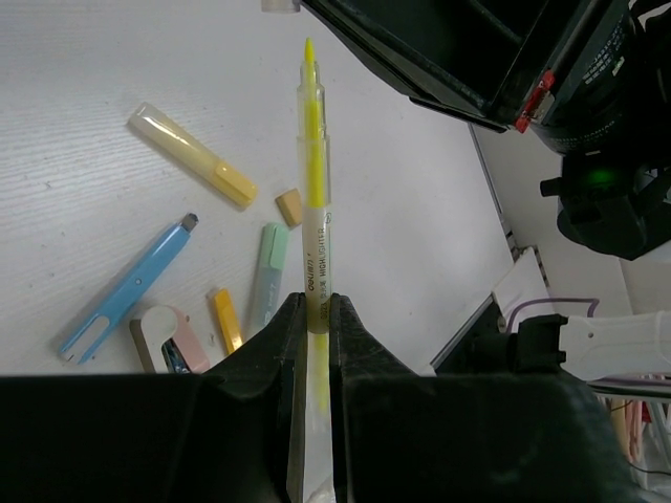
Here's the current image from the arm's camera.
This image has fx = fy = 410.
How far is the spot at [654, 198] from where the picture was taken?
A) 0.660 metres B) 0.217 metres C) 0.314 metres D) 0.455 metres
B
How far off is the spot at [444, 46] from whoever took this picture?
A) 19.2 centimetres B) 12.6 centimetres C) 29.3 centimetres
B
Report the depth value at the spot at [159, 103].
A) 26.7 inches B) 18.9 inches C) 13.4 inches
C
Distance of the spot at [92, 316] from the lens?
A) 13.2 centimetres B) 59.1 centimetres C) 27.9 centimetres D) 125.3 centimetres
C
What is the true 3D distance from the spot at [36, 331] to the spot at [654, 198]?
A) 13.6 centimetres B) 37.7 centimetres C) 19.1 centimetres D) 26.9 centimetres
B
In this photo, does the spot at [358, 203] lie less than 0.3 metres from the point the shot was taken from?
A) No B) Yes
A
